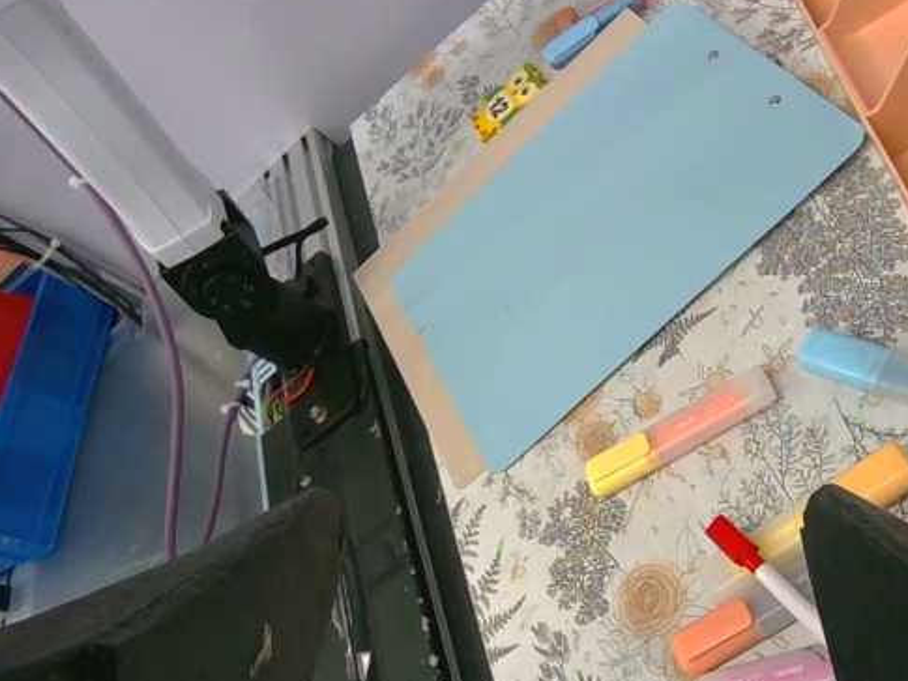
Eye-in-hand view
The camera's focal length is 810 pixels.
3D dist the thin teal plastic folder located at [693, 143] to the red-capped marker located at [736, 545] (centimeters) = 28
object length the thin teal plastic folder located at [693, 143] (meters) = 0.31
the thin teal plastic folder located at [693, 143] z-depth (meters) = 0.54
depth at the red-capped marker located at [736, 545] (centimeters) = 39
